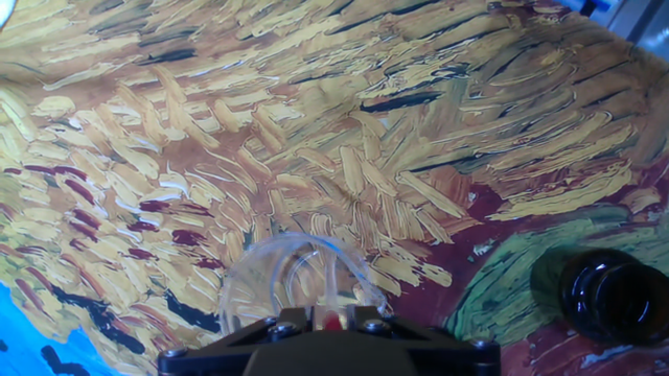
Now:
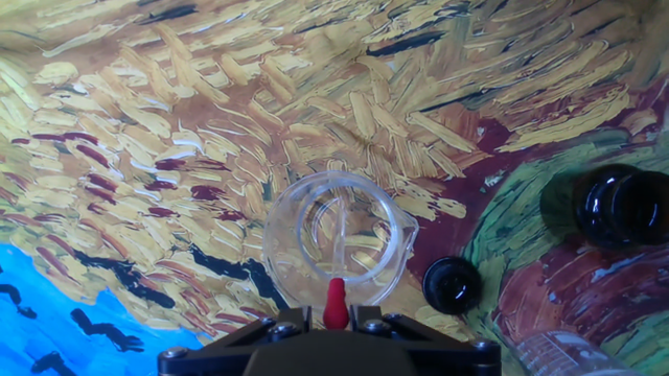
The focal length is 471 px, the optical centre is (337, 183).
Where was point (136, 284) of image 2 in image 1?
[108, 326]
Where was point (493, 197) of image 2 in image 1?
[482, 268]
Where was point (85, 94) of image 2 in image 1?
[79, 129]
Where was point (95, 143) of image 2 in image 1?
[84, 179]
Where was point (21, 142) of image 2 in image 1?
[13, 172]
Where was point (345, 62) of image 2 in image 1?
[338, 115]
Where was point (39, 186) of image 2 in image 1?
[25, 217]
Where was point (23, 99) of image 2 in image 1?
[20, 130]
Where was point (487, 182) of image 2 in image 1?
[476, 250]
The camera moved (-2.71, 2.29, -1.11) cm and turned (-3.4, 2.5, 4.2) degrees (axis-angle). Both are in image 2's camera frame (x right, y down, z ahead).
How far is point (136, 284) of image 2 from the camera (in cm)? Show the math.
In image 1: (108, 326)
Lens distortion: small
With the camera's turn undone = (108, 326) rotated by (3.4, -2.5, -4.2) degrees = (97, 316)
Disparity in x = 97 - 136 = -39 px
Pixels from centre = 97 - 337 = -240 px
Depth = (focal length * move right - pixels from centre * move ahead) / disparity = (471 * (-2.71) - (-240) * (-1.11)) / (-39) = (-1276.41 - 266.4) / (-39) = -1542.81 / (-39) = 39.6 cm
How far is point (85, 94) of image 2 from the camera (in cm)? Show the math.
In image 1: (79, 129)
Lens distortion: small
With the camera's turn undone = (79, 129) rotated by (3.4, -2.5, -4.2) degrees = (45, 119)
Disparity in x = 45 - 85 = -40 px
Pixels from centre = 45 - 337 = -292 px
Depth = (focal length * move right - pixels from centre * move ahead) / disparity = (471 * (-2.71) - (-292) * (-1.11)) / (-40) = (-1276.41 - 324.12) / (-40) = -1600.53 / (-40) = 40.0 cm
